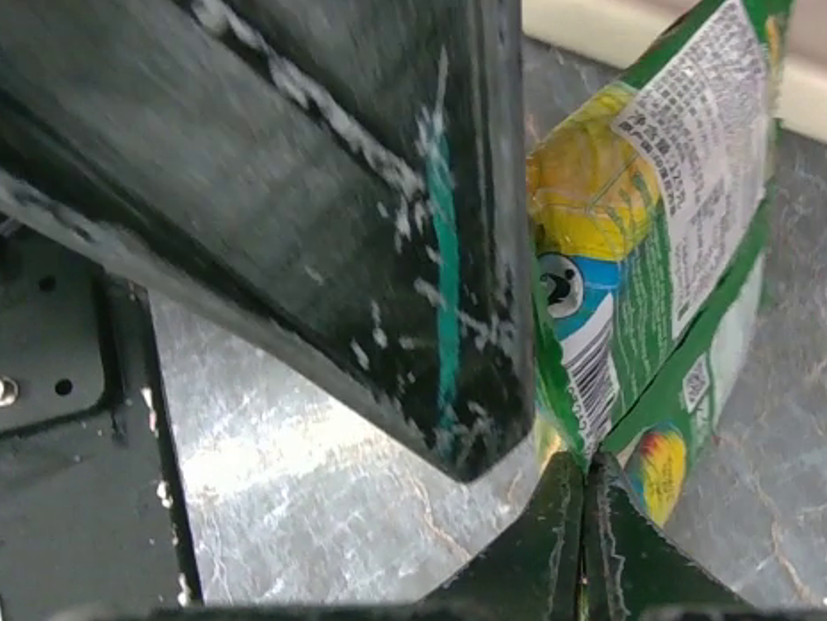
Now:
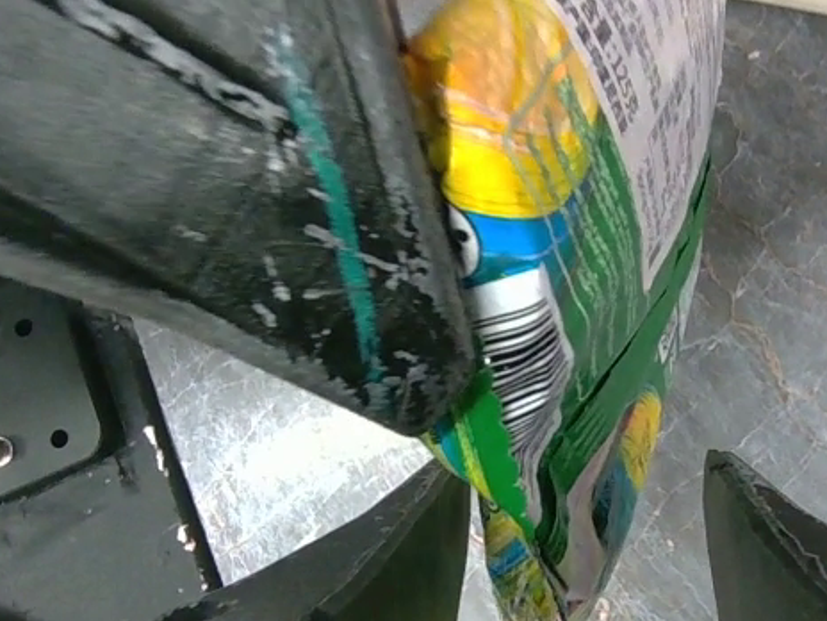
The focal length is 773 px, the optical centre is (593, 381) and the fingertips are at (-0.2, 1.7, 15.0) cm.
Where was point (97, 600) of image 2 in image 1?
[70, 541]
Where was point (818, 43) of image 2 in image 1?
[782, 152]
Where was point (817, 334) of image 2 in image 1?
[750, 391]
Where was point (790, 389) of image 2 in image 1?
[722, 435]
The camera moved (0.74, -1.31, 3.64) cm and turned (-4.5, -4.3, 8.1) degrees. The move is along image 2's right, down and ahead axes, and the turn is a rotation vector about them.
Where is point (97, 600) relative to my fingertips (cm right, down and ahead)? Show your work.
In image 1: (70, 541)
Lens distortion: small
With the camera's turn undone = (70, 541) rotated by (4.5, 4.3, -8.1) degrees = (179, 537)
Shift in x = 179 − 97 = 82 px
Pixels from centre = 179 − 593 = -414 px
Depth = (focal length × move right − pixels from centre × move ahead) / shift = (773 × 0.74 − (-414) × 3.64) / 82 = (572.02 − (-1506.96)) / 82 = 2078.98 / 82 = 25.4 cm
Right of the camera ≈ -16.5 cm
Down from the camera ≈ 7.3 cm
From the fingertips = (right, down, depth) − fingertips = (-16.5, 7.3, 25.4) − (-0.2, 1.7, 15.0) = (-16.3, 5.6, 10.4) cm
Between the fingers? no
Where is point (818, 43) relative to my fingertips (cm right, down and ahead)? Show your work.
In image 1: (782, 152)
Lens distortion: small
With the camera's turn undone = (782, 152) rotated by (4.5, 4.3, -8.1) degrees = (810, 49)
Shift in x = 810 − 818 = -8 px, too small to triangulate
Estimated depth ≈ 25.5 cm
Right of the camera = (x − centre x) × depth / focal length = (818 − 593) × 25.5 / 773 = 7.4 cm
Down from the camera = (y − centre y) × depth / focal length = (43 − 381) × 25.5 / 773 = -11.2 cm
From the fingertips = (right, down, depth) − fingertips = (7.4, -11.2, 25.5) − (-0.2, 1.7, 15.0) = (7.6, -12.9, 10.5) cm
Between the fingers? no
